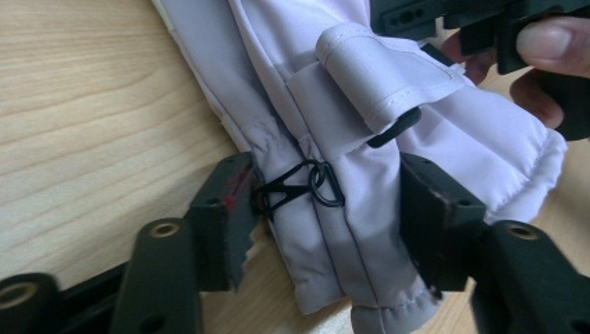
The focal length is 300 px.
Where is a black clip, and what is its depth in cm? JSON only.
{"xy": [320, 173], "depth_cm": 8.9}
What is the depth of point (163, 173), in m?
0.101
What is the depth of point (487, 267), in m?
0.063
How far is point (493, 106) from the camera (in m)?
0.104
